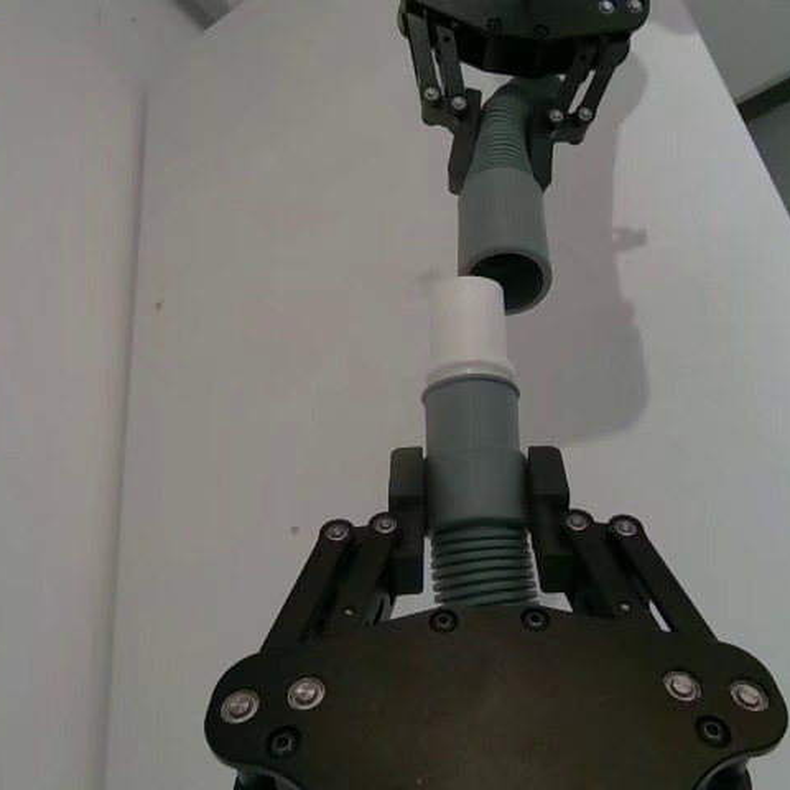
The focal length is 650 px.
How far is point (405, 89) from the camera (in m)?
0.45
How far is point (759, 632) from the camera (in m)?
0.26
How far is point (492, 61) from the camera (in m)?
0.24
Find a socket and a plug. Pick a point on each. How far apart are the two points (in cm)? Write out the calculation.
Socket: at (507, 247), depth ≈ 18.9 cm
Plug: at (469, 326), depth ≈ 17.7 cm
Offset across the image ≈ 2.7 cm
Depth offset = 18.9 - 17.7 = 1.2 cm
Distance = sqrt(offset across the image^2 + depth offset^2) = sqrt(2.7^2 + 1.2^2) = 3.0 cm
